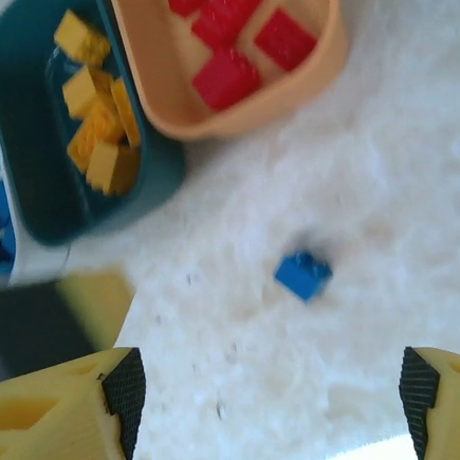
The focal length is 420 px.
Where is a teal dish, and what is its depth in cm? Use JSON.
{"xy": [39, 201], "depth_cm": 40.0}
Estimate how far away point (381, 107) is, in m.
0.301
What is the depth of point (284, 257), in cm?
29.9
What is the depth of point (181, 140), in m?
0.371
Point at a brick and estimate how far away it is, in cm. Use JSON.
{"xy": [302, 275], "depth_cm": 29.1}
